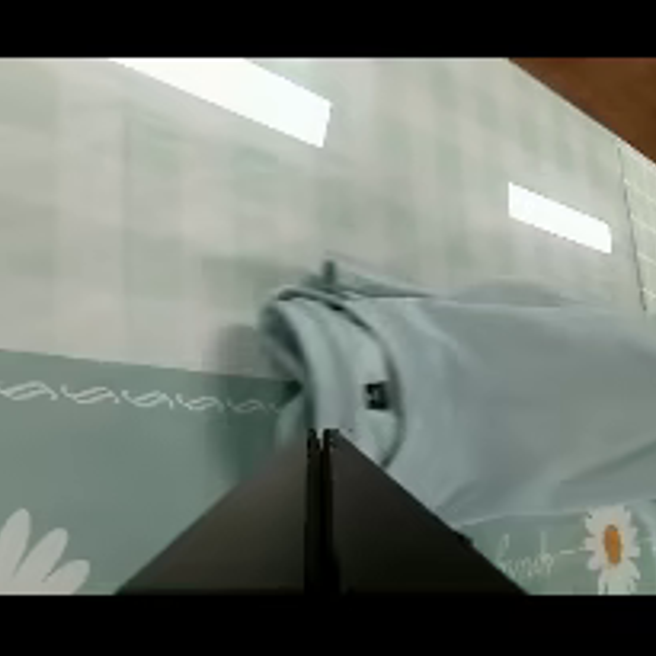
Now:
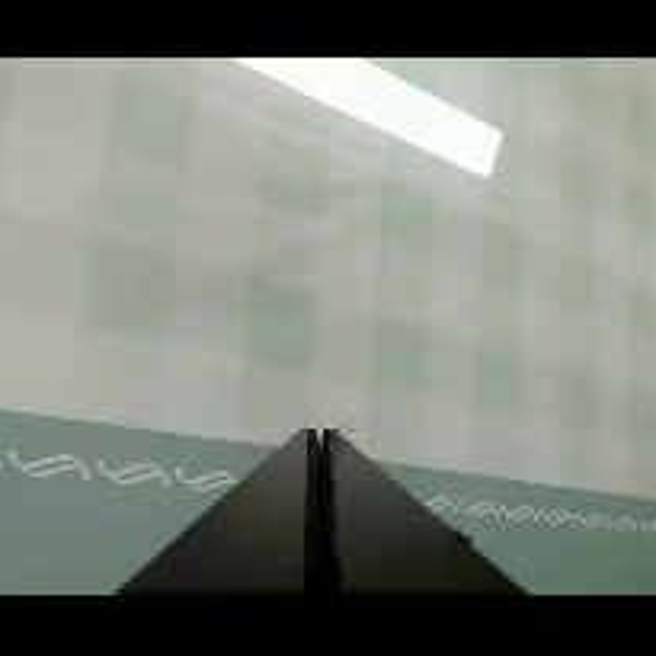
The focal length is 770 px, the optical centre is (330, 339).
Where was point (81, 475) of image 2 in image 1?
out of view
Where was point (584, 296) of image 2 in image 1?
[342, 212]
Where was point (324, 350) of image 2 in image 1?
[70, 259]
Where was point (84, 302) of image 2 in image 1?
out of view
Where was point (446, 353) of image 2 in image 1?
[202, 263]
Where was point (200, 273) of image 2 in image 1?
out of view
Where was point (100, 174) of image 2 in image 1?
out of view
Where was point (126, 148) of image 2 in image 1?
out of view
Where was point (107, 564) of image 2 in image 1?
out of view
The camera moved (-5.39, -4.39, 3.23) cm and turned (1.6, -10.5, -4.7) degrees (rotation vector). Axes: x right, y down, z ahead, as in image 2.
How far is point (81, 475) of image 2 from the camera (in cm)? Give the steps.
Match in image 1: out of view, so can't triangulate
Depth ~ 30.7 cm
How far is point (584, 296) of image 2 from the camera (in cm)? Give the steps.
Match in image 1: (342, 212)
Lens distortion: small
Without the rotation = (342, 212) rotated by (-1.6, 10.5, 4.7) degrees = (494, 239)
Disparity in x = 494 - 584 = -90 px
Pixels from centre = 494 - 330 = 164 px
Depth = (focal length * move right - pixels from centre * move ahead) / disparity = (770 * (-5.39) - 164 * 3.23) / (-90) = (-4150.3 - 529.72) / (-90) = -4680.02 / (-90) = 52.0 cm
